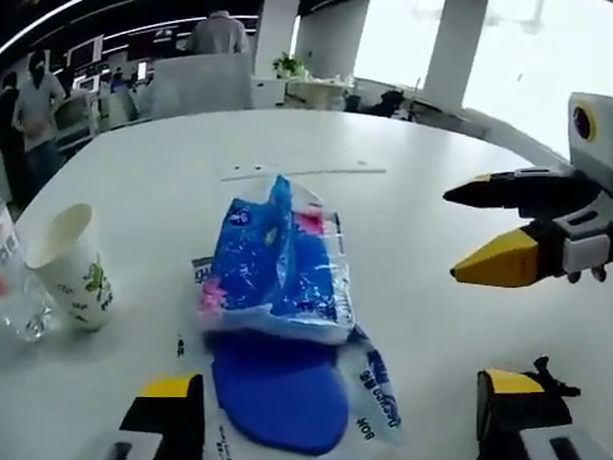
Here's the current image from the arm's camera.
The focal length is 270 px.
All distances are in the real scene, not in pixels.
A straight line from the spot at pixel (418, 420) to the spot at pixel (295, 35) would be 667.5 cm long.
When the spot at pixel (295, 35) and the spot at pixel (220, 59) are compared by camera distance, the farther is the spot at pixel (295, 35).
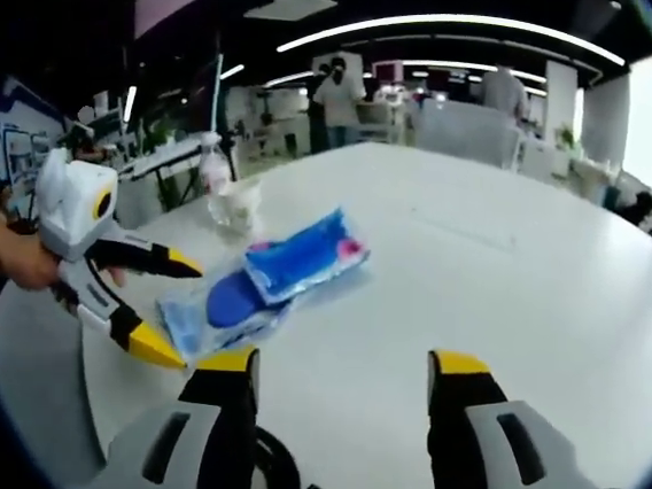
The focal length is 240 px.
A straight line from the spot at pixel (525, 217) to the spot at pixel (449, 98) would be 306.4 cm long.
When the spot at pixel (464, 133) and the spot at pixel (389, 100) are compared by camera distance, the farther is the spot at pixel (389, 100).
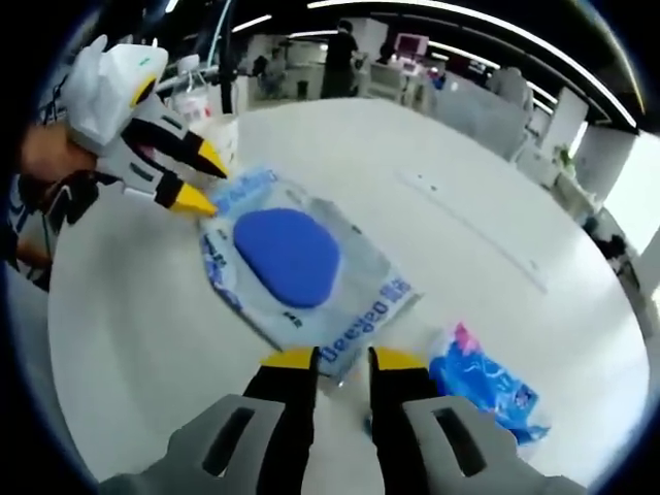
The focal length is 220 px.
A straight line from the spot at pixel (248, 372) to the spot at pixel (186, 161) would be 19.7 cm long.
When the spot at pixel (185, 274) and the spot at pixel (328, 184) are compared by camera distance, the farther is the spot at pixel (328, 184).
